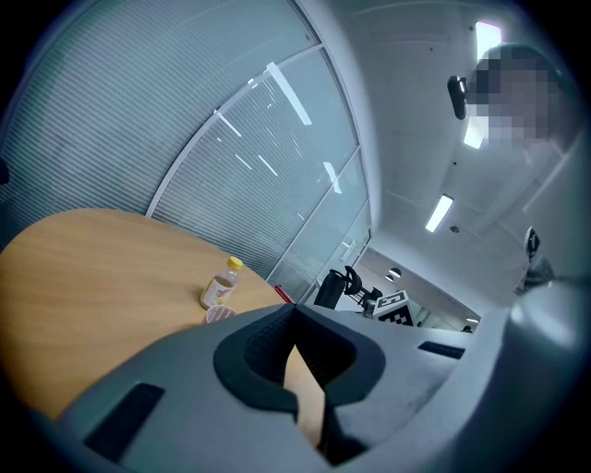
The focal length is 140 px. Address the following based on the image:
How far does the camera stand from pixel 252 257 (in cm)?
114.7

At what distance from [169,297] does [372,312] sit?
484 millimetres

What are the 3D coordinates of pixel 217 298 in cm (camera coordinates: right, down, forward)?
(-21.3, 17.0, 33.9)

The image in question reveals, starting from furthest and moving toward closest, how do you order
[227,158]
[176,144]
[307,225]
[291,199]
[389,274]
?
[389,274]
[307,225]
[291,199]
[227,158]
[176,144]

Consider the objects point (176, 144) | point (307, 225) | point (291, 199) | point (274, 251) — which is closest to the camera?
point (176, 144)

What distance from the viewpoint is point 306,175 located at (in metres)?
1.123

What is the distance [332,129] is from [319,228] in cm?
104.6

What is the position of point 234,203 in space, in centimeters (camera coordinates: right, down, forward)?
(-38.4, -21.5, 83.5)

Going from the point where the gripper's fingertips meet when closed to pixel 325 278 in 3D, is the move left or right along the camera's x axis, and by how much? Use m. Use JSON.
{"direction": "right", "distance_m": 0.162}

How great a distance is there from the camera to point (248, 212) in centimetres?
93.6

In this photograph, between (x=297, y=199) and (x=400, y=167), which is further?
(x=400, y=167)

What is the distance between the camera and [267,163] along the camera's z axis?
850 millimetres

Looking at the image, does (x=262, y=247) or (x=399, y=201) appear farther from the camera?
(x=399, y=201)

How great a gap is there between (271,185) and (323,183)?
23.89 inches

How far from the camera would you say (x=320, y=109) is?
0.875m

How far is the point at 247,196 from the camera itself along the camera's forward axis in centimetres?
87.0

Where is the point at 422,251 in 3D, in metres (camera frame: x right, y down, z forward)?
(3.582, 0.400, 3.095)

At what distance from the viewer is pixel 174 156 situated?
0.494 metres

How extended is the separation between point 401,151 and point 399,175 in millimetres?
585

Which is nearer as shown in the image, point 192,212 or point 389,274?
point 192,212

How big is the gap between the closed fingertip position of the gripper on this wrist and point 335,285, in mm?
753

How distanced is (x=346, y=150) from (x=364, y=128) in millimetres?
421

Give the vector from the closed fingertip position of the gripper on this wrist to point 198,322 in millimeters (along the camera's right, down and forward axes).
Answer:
(-252, 163, 169)

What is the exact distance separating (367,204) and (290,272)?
6.216 feet

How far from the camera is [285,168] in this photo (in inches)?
37.95

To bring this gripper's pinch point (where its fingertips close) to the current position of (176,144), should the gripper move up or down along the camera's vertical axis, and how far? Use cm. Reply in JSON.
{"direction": "up", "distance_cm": 49.8}

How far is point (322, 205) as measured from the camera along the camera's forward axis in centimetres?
145.7
